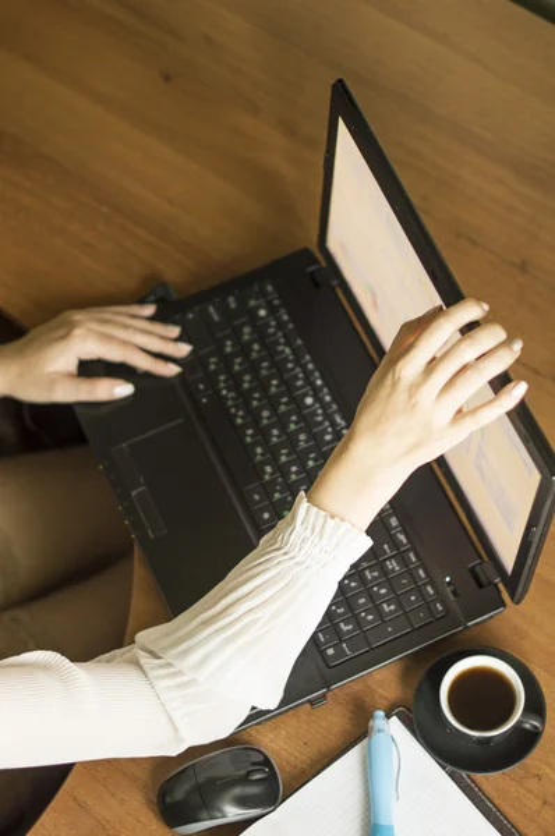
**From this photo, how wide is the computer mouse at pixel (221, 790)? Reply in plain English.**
Roughly 0.06 metres.

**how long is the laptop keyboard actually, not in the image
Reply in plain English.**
I'd say 0.36 metres.

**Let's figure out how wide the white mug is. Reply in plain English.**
Just about 0.07 metres.

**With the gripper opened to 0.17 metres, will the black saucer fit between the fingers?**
yes

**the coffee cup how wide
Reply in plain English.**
I'd put it at 0.07 metres.

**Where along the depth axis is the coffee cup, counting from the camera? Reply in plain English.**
Somewhere near 1.24 metres.

